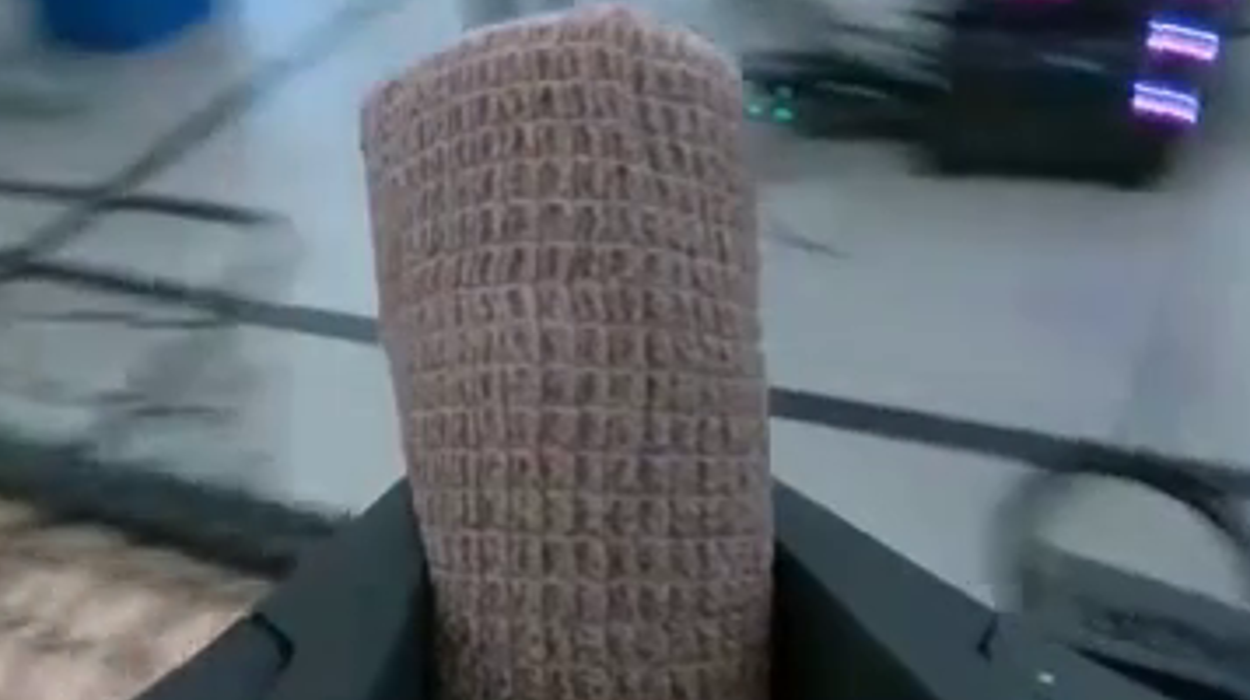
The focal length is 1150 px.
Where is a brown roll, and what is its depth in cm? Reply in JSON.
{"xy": [551, 141], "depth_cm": 8.2}
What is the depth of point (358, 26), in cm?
307.5
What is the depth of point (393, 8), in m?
3.174
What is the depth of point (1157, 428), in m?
1.600
